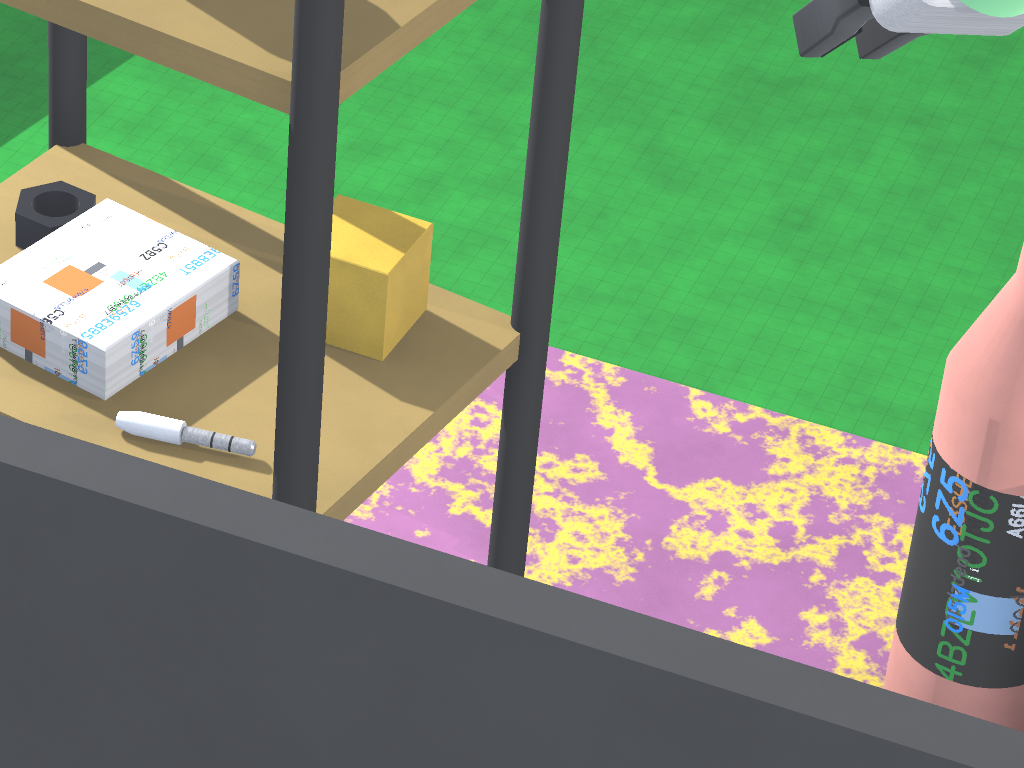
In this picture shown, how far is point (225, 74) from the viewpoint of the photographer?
3.808 feet

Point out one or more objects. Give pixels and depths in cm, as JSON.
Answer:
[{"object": "box", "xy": [112, 297], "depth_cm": 133.7}]

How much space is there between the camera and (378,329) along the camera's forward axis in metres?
1.351

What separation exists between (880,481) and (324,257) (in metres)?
0.569

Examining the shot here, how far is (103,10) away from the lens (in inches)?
46.32

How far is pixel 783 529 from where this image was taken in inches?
64.53

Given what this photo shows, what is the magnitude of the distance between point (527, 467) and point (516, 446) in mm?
13

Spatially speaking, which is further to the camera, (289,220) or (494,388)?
(494,388)

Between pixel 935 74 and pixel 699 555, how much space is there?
212.2 cm

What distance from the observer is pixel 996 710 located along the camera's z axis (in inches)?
59.07

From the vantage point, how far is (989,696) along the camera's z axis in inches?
58.84

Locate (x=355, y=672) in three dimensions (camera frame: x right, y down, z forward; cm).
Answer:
(-4.5, 8.3, 95.3)

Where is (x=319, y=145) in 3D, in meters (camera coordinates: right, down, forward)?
(-0.067, -0.083, 1.146)

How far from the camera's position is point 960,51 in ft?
12.161

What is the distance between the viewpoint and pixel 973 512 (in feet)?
4.725

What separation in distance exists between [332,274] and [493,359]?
0.078 metres

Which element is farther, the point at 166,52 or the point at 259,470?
the point at 259,470
